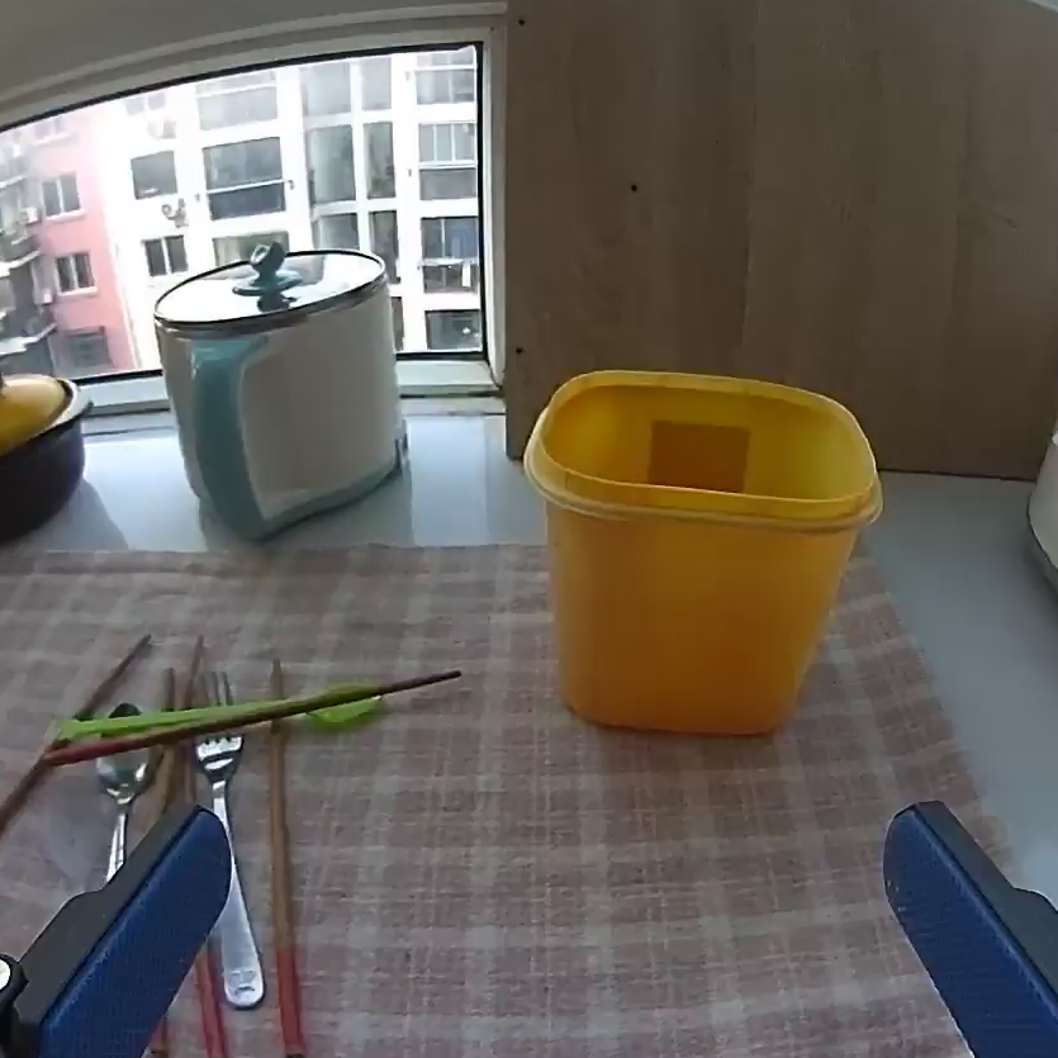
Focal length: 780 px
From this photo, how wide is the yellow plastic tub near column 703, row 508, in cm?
12.0cm.
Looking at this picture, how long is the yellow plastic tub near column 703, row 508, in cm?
17.1cm.
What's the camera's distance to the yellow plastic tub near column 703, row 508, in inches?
10.9in.
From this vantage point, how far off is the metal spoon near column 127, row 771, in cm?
33.4cm.
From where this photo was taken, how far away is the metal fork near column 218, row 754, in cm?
35.1cm.
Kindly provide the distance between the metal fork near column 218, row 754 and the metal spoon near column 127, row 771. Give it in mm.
49mm.
